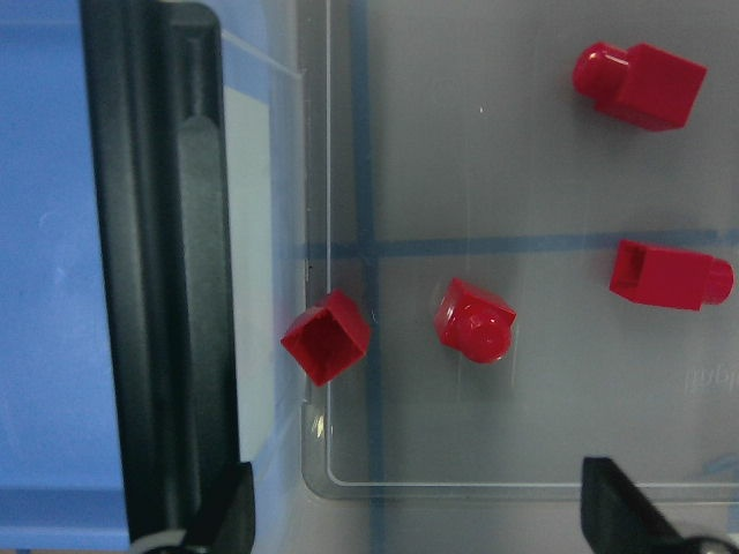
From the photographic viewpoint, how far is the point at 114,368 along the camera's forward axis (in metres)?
0.148

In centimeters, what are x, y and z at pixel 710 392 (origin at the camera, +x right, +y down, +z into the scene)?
(20.8, 7.0, 32.9)

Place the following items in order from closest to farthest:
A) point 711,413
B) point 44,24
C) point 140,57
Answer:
point 140,57 → point 44,24 → point 711,413

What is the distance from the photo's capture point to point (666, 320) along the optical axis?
32.1 centimetres

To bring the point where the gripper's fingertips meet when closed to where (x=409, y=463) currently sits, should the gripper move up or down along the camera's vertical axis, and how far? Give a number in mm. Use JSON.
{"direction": "down", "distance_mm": 59}

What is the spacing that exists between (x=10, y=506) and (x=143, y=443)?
0.266m

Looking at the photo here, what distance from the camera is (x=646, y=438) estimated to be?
336 mm

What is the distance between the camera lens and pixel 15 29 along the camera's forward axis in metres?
0.290

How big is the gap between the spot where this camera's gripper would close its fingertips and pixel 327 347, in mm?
121

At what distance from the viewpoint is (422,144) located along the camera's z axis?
30.2cm

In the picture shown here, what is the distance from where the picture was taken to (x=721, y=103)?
29.6 cm

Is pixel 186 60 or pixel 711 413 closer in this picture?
pixel 186 60

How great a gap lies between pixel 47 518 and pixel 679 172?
431mm

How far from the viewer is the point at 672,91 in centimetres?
26.5

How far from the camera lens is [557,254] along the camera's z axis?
1.029 ft

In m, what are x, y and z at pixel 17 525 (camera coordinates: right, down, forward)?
(-0.218, 0.152, 0.327)

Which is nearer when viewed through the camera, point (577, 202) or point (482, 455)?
point (577, 202)

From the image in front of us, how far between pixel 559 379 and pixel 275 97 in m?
0.236

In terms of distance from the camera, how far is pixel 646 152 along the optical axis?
302 millimetres

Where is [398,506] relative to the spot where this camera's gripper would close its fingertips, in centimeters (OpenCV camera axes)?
(0.5, 8.9, 18.5)

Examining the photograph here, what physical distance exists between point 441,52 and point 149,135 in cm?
20.3

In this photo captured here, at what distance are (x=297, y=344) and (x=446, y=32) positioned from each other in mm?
185

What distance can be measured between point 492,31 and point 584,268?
143 millimetres

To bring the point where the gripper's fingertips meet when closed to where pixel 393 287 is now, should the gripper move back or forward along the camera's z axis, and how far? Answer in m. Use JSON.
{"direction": "forward", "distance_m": 0.157}

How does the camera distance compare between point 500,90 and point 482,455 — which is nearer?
point 500,90

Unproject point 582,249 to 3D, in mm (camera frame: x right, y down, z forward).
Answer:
(123, -17, 313)

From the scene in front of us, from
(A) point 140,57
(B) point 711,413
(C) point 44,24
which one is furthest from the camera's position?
(B) point 711,413
